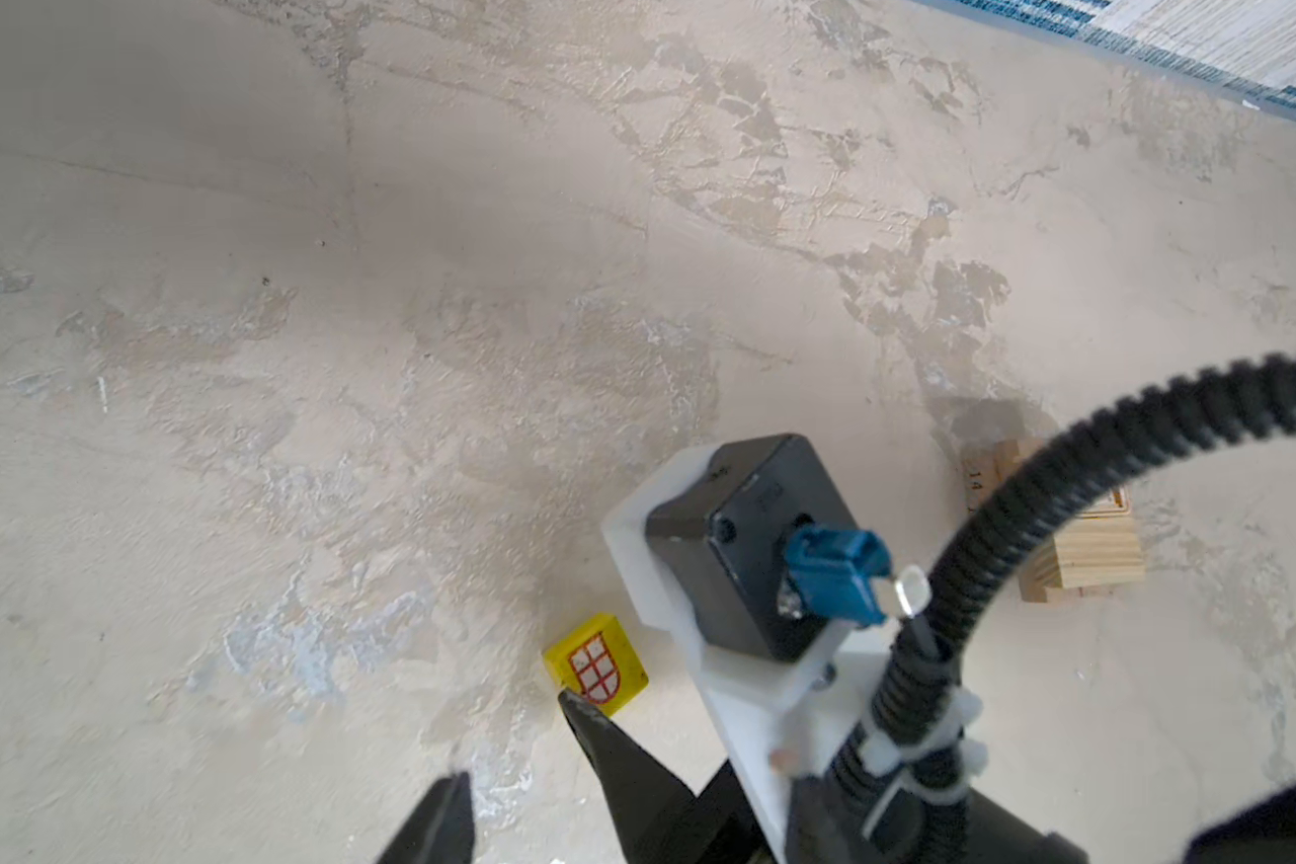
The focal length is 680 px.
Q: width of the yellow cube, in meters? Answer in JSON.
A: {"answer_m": 0.028}
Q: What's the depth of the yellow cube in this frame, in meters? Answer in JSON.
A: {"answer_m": 0.255}
